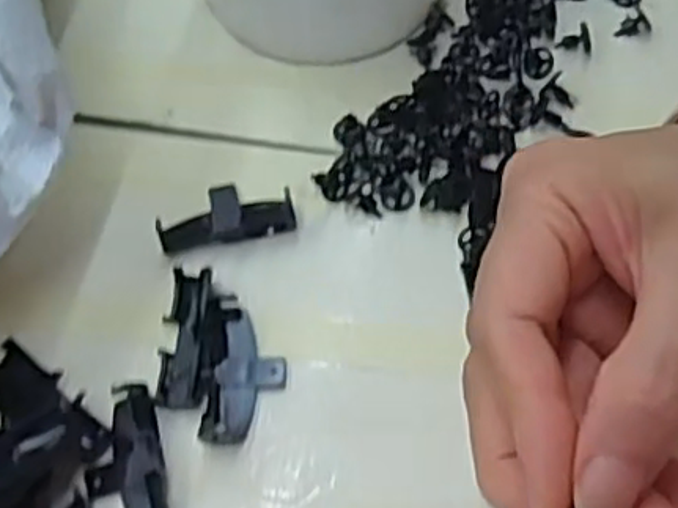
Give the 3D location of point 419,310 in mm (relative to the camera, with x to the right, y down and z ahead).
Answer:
(24, 17, 278)

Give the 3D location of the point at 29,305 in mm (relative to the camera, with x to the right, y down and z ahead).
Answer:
(-91, 15, 282)

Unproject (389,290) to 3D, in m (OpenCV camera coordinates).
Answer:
(0.015, 0.011, 0.282)

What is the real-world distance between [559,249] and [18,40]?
150mm

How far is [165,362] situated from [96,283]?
0.111ft

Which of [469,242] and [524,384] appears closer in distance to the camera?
[524,384]

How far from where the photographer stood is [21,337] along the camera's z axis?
27.4 centimetres

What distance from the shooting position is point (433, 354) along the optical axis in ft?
0.88

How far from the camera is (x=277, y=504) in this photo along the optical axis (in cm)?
25.3

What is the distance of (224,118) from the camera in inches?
12.40

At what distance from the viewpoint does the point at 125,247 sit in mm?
289

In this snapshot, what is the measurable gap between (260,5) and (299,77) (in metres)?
0.03

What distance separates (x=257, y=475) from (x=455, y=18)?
0.566ft

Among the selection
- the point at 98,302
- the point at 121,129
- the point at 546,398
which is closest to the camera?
the point at 546,398

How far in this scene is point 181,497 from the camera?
0.26 meters

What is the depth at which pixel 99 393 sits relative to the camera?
0.27m

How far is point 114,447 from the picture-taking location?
0.26m

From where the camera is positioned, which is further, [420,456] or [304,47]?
[304,47]

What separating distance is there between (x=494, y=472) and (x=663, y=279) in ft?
0.18

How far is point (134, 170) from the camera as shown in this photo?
30.5cm

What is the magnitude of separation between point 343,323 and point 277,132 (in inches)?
2.87

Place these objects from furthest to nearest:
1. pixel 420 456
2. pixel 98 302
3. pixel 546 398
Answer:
pixel 98 302
pixel 420 456
pixel 546 398
